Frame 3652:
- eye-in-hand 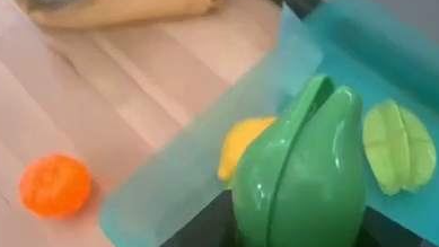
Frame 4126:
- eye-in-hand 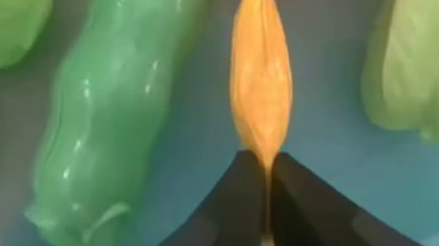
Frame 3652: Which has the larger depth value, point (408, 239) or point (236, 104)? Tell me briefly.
That would be point (236, 104).

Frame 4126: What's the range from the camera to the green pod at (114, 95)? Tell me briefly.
The depth is 10.1 centimetres.

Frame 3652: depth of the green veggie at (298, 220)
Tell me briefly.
Estimated at 7.6 centimetres.

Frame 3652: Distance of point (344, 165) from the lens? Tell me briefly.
The camera is 7.8 centimetres from point (344, 165).

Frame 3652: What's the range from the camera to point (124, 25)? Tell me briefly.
About 40.9 centimetres.

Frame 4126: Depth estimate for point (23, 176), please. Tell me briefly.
About 12.8 centimetres from the camera.

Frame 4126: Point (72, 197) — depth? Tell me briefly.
Approximately 10.3 centimetres.

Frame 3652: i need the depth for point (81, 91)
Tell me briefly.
Its depth is about 37.8 centimetres.

